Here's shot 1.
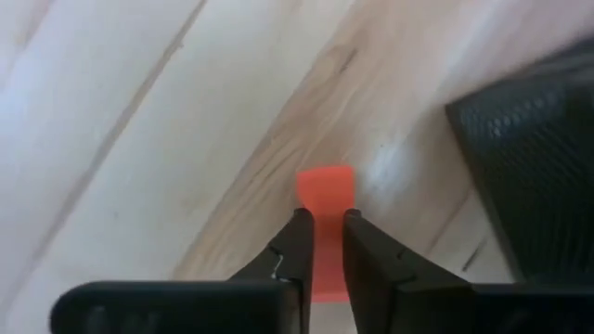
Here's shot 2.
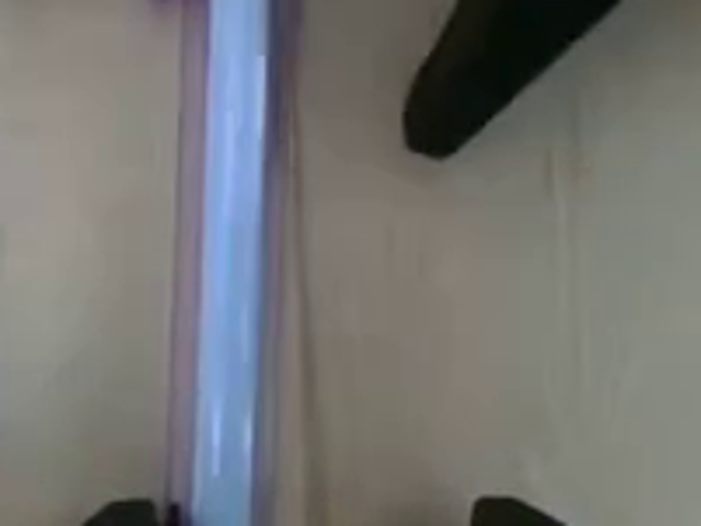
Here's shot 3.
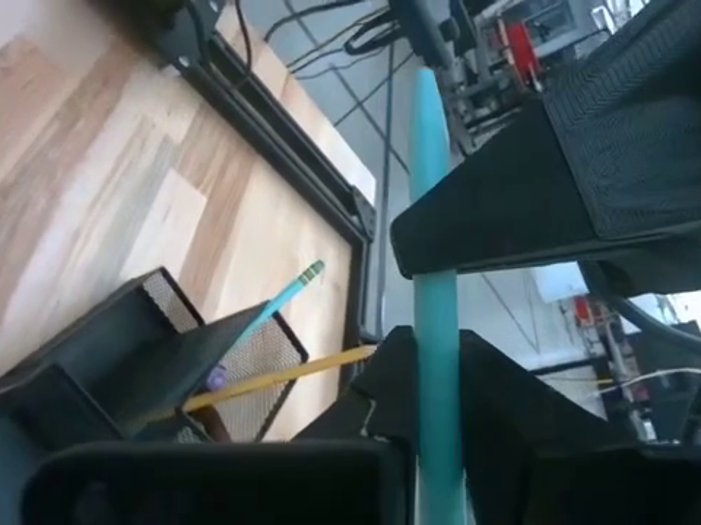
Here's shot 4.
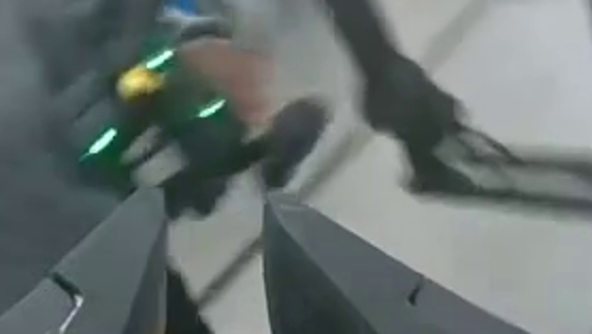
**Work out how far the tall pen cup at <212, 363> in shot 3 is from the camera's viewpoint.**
10.6 inches

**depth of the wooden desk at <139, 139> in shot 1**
3.6 inches

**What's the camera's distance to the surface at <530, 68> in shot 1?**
3.4 inches

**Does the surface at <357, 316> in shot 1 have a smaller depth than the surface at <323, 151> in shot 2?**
yes

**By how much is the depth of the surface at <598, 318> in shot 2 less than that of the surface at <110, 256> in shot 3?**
9.4 inches

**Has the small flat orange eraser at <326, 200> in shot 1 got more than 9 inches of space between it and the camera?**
no

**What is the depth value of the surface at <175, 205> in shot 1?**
3.7 inches

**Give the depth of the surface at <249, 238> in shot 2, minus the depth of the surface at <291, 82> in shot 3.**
-21.5 inches

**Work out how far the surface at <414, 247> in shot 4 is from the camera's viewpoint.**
82.6 inches

